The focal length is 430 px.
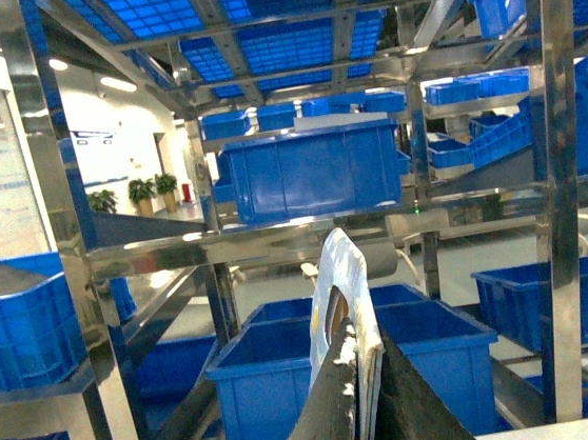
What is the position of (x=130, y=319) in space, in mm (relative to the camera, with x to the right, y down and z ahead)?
(-343, 210, 903)

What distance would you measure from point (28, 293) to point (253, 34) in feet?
2.03

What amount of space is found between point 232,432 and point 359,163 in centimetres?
53.2

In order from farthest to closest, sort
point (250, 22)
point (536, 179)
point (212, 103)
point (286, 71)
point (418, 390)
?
point (212, 103) → point (286, 71) → point (250, 22) → point (536, 179) → point (418, 390)

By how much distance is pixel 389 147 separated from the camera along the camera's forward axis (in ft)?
2.70

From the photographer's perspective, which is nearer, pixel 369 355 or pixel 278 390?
pixel 369 355

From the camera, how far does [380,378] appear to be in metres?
0.07

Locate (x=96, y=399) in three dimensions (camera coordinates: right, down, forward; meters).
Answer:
(-0.294, 0.269, 0.637)

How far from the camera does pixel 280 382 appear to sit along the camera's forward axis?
673mm

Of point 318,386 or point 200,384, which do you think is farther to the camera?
point 200,384

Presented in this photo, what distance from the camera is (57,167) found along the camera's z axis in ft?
1.83

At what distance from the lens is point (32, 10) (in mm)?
542

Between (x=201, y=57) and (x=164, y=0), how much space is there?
0.707 feet

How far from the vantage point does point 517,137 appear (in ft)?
3.08

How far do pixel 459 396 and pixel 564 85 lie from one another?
0.48 metres

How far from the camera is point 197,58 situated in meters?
0.97

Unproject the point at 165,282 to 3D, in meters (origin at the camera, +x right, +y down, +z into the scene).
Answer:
(-0.331, 0.164, 1.122)

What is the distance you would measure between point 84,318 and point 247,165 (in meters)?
0.40

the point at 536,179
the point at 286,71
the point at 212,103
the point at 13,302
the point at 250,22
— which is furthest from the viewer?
the point at 212,103

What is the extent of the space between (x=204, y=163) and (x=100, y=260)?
2.243 feet

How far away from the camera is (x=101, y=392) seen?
607mm

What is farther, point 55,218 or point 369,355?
point 55,218

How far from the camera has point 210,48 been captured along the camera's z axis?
91.3 centimetres
